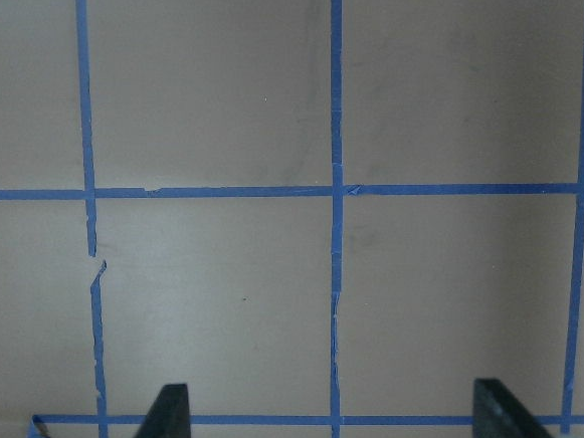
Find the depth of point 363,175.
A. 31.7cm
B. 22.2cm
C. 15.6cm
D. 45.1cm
D
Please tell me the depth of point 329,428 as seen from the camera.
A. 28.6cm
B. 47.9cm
B
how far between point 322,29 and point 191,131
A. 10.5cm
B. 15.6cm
B
